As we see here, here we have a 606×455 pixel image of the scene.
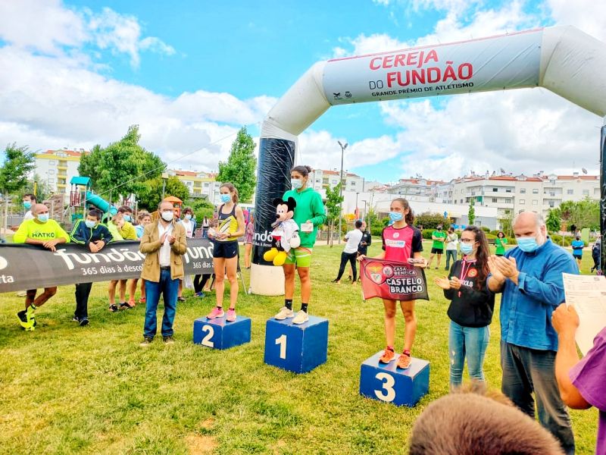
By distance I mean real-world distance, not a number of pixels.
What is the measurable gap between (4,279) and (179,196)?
41.2 meters

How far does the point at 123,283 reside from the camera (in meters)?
7.32

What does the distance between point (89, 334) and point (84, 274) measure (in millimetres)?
1070

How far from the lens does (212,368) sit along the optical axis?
14.7ft

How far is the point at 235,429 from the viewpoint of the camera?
327cm

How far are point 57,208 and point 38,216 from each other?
29868mm

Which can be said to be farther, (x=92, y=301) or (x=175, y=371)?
(x=92, y=301)

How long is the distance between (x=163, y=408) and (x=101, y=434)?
1.82 feet

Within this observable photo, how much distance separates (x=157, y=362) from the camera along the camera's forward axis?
4.64 metres

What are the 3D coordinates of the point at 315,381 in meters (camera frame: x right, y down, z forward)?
(0.14, 1.74, 4.27)

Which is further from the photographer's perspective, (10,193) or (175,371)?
(10,193)

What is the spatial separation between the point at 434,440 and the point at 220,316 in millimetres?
5040

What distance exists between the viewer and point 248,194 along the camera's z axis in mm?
34594

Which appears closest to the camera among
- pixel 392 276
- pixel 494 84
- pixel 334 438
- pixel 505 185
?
pixel 334 438

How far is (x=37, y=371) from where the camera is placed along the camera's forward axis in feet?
14.0

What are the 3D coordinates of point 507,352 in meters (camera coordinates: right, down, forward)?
(1.56, 0.95, 2.88)

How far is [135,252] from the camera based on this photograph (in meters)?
7.11

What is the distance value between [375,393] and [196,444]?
5.99 ft

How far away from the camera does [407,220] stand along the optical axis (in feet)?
14.1

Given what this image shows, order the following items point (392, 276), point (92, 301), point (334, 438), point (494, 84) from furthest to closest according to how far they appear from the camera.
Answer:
point (92, 301), point (494, 84), point (392, 276), point (334, 438)

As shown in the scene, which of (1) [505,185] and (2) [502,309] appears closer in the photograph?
(2) [502,309]

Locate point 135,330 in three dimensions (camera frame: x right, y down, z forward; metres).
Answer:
(-2.60, 1.60, 5.88)

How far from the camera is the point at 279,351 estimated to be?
4.65 metres
